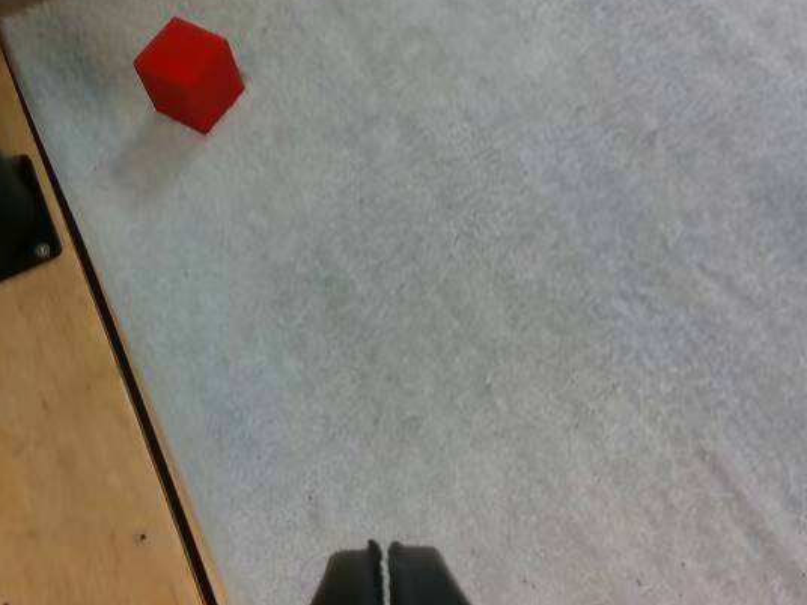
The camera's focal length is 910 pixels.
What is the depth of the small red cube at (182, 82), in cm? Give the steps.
Physical size ≈ 5.8 cm
Edges: (158, 110), (222, 38)
Size in the image = √((222 - 158)² + (110 - 38)²) = 96 px
Distance from the camera = focal length × physical size / size in the image = 910 × 5.8 / 96 = 55.0 cm
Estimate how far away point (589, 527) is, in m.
0.404
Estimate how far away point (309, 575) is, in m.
0.413
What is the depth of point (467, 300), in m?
0.463
